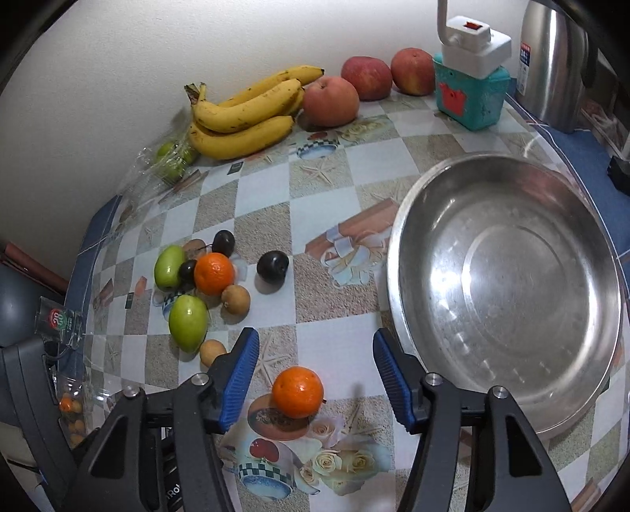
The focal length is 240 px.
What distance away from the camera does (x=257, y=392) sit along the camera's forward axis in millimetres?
176

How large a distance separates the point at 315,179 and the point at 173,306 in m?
0.189

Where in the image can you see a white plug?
(480, 58)

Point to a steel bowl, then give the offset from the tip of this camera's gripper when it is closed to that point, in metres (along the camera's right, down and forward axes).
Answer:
[508,292], offset (0.152, -0.020, 0.015)

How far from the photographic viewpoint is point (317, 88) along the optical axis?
235 mm

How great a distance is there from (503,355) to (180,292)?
1.031 ft

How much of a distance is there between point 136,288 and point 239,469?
0.271 metres

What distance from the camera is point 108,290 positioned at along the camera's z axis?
1.004 feet

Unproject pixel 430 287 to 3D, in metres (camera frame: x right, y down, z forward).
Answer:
(0.087, 0.013, 0.164)

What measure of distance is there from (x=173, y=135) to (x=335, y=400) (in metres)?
0.513

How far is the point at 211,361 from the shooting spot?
17.8cm

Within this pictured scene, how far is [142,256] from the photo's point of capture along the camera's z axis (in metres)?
0.295

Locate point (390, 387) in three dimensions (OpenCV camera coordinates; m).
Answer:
(0.029, 0.044, 0.080)

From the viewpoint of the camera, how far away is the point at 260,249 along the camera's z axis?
0.753 feet

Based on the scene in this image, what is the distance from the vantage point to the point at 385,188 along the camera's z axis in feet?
0.697

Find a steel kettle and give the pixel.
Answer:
(555,59)

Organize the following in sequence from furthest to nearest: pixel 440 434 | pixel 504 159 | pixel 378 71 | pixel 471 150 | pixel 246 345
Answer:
pixel 378 71
pixel 471 150
pixel 504 159
pixel 246 345
pixel 440 434

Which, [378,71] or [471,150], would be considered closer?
[471,150]

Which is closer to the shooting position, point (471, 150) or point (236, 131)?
point (471, 150)

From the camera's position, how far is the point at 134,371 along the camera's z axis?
0.737ft
